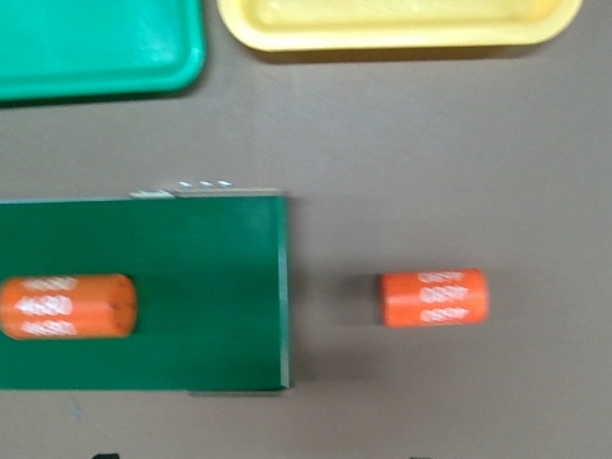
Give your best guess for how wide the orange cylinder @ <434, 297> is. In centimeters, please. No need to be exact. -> Looks like 4 centimeters.
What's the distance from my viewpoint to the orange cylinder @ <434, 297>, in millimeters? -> Maybe 381 millimeters.
